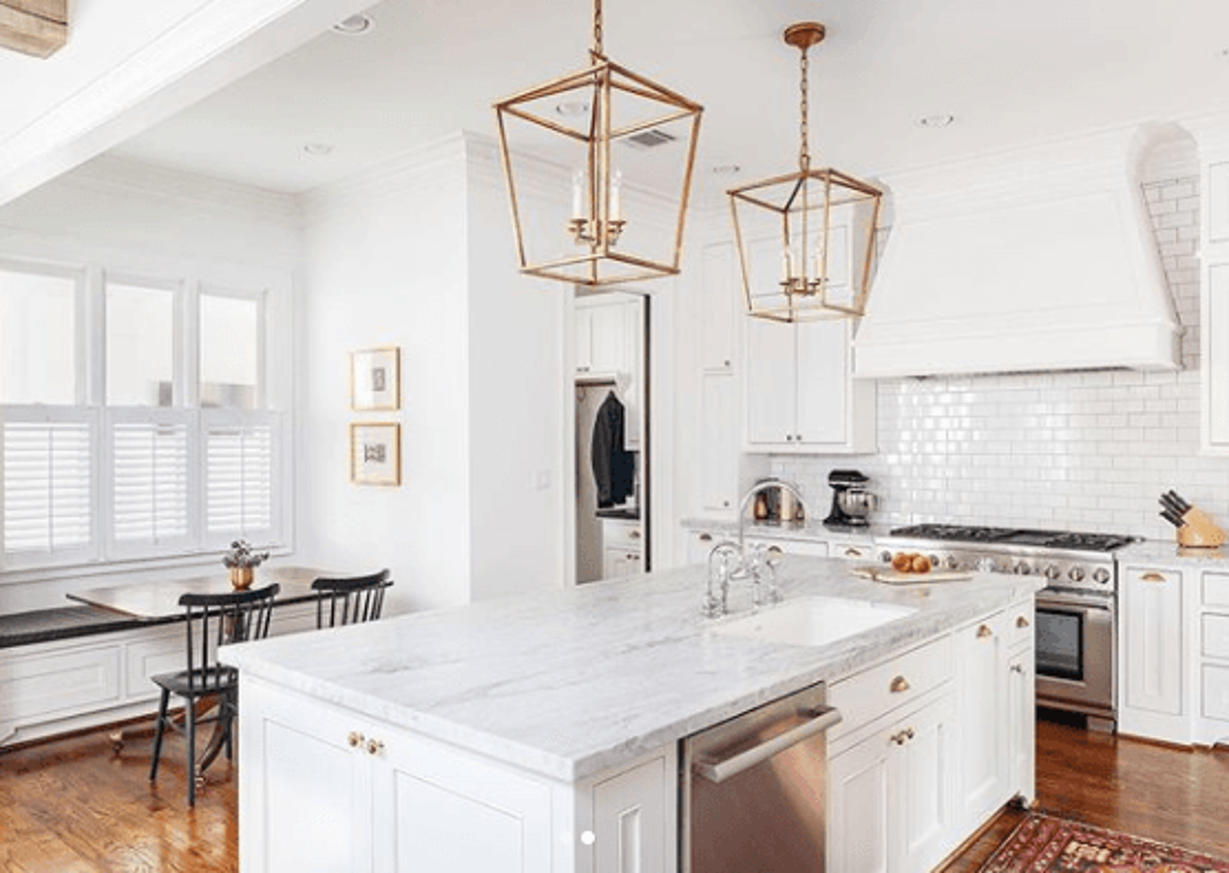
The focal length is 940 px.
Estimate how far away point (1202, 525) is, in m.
4.637
